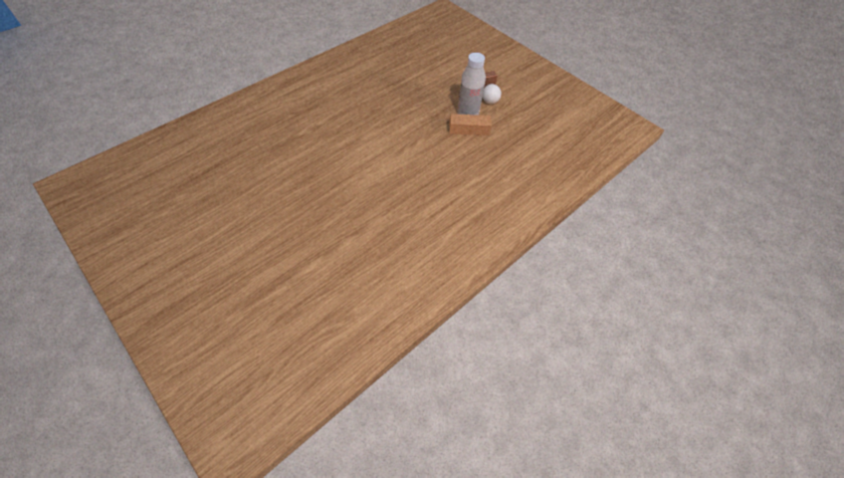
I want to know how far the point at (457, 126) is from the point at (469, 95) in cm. 6.5cm
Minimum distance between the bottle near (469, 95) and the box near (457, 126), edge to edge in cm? 1.3cm
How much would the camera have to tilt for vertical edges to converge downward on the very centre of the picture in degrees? 34 deg
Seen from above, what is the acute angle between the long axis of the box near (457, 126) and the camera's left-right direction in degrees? 1 deg
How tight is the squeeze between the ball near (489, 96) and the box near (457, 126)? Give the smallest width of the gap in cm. 5.7cm
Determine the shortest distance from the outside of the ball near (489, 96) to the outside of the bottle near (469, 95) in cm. 2.1cm
